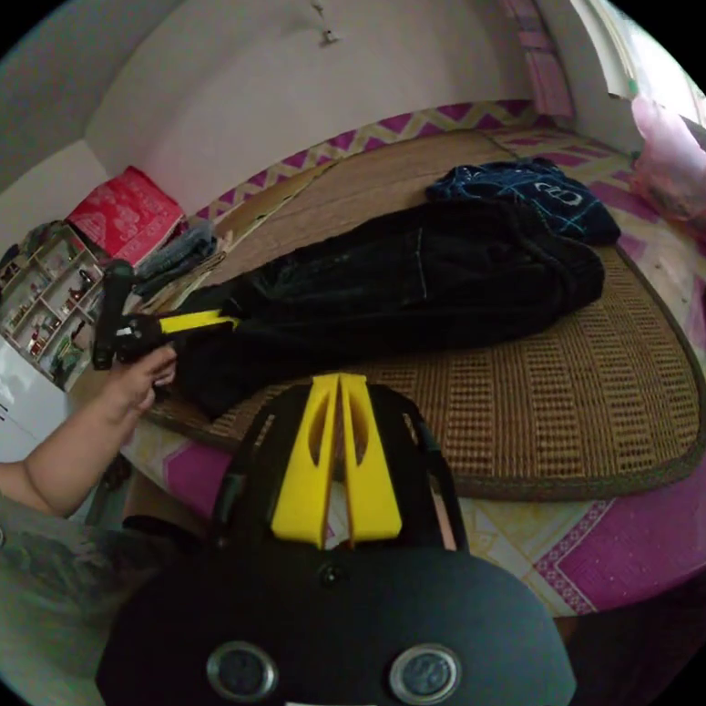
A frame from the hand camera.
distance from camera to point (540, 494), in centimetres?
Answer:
Around 13.0 cm.
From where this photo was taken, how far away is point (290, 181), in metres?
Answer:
Around 1.588 m.
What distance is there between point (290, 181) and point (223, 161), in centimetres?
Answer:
Around 84.9 cm.
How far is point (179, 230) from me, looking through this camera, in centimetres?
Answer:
Around 222.9 cm.
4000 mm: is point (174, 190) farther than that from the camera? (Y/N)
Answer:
N.
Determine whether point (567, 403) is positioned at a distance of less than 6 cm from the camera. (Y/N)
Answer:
N.
